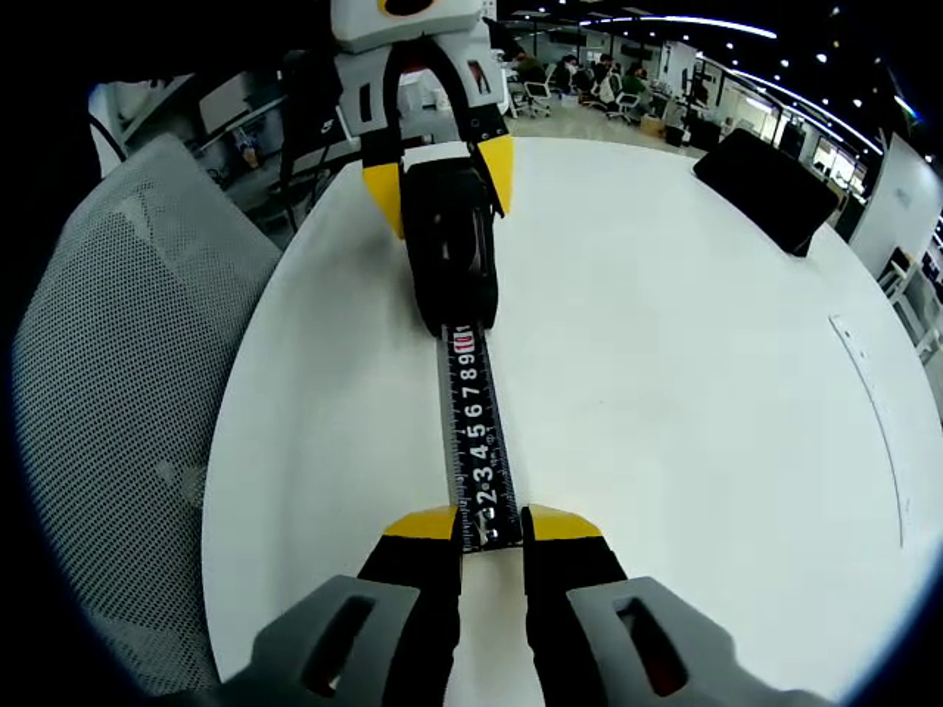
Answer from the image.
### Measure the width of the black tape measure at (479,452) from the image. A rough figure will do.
about 2 centimetres

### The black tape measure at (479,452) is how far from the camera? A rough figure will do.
about 13 centimetres

